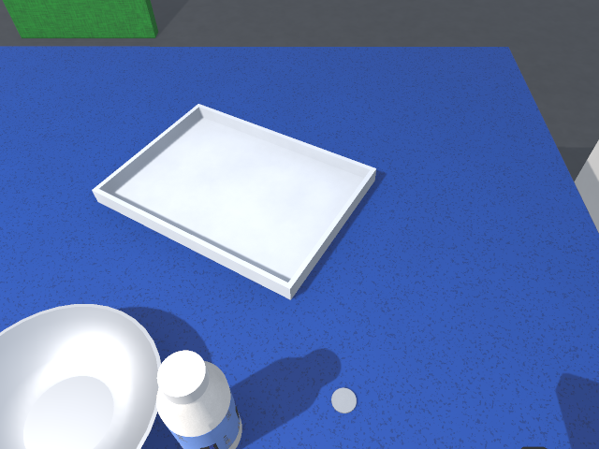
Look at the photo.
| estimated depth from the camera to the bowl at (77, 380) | 40.2 cm |
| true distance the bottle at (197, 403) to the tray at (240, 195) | 29.1 cm |
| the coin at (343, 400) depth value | 38.7 cm |
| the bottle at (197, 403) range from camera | 29.4 cm |
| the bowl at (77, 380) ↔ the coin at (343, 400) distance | 23.0 cm |
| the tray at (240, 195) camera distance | 54.5 cm |
